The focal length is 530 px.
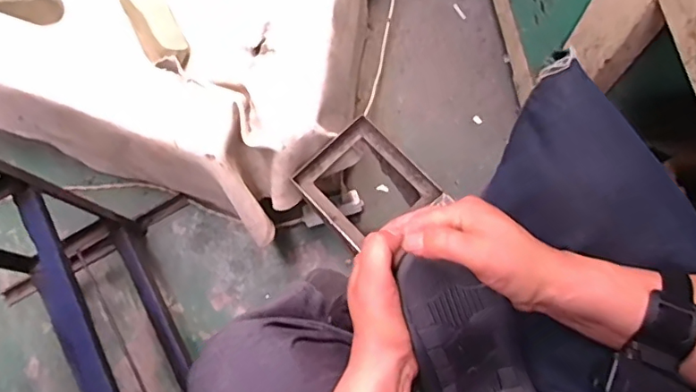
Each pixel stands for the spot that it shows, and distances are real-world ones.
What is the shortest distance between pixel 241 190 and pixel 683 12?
2.408 feet

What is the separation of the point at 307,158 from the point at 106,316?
1.764 ft

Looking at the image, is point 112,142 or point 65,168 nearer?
point 112,142

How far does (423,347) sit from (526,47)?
2.803 ft

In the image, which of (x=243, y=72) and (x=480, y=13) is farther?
(x=480, y=13)

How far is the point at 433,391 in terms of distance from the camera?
425mm

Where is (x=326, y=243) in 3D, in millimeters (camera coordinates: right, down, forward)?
(-47, 109, 1225)

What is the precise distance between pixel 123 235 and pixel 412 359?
2.889ft

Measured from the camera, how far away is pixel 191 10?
1.139m

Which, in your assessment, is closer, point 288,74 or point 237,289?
point 288,74

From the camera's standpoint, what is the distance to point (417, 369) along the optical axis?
16.58 inches

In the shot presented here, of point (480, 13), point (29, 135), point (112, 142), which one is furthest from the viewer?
point (480, 13)

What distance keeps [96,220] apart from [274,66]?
0.523 metres

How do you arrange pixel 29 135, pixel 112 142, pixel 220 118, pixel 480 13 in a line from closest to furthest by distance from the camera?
pixel 220 118
pixel 112 142
pixel 29 135
pixel 480 13

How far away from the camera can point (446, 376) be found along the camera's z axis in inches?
16.61

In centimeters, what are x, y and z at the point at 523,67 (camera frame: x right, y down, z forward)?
(38.0, -27.8, 113.5)

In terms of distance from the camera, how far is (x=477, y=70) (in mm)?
1324

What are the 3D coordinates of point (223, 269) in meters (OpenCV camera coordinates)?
(-0.280, 0.166, 1.218)

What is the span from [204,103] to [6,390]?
0.778 m

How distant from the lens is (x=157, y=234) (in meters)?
1.240

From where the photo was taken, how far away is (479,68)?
1326mm

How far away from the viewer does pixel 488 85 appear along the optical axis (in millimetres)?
1314

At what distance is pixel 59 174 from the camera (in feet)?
4.213
